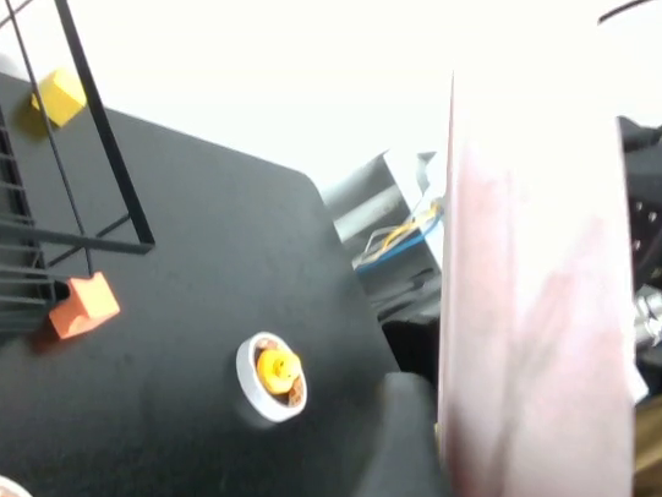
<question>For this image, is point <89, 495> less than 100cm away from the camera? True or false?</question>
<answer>True</answer>
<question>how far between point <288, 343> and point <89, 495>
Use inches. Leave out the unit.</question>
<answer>14.7</answer>
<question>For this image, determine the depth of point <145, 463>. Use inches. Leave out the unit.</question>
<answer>24.0</answer>
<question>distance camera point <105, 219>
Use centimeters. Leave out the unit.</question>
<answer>74.0</answer>
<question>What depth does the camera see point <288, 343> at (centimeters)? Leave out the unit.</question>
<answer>89.4</answer>
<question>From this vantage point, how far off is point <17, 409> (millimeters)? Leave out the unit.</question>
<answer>540</answer>
